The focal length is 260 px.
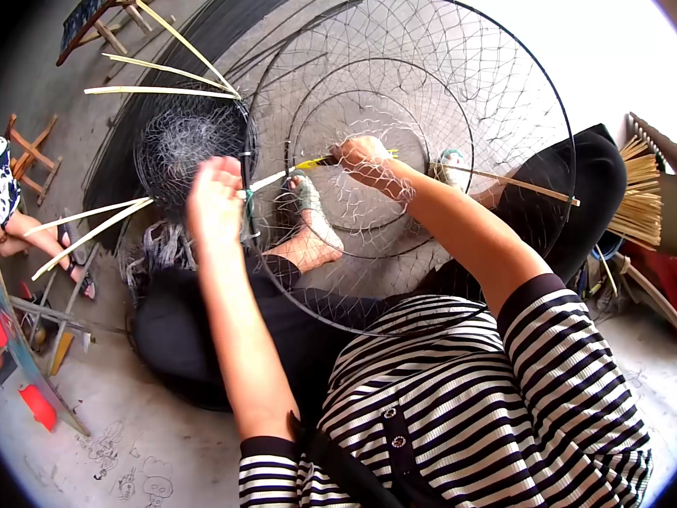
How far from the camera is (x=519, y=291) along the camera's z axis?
18.0cm

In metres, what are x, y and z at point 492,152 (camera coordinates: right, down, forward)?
(0.235, -0.157, 0.328)

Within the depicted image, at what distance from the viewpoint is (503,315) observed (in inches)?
7.70

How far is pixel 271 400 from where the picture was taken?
0.912 feet

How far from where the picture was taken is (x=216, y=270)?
0.288 metres

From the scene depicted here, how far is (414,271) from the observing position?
0.601 m

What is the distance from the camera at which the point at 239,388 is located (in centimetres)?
26.8

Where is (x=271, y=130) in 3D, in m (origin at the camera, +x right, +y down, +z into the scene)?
(-0.162, -0.297, 0.566)

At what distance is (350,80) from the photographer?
52.1 cm

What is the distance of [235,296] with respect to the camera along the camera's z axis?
288 mm

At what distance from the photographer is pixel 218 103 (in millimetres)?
471

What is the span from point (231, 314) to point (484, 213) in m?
0.303

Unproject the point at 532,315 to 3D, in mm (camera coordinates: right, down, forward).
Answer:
(153, 49, 160)
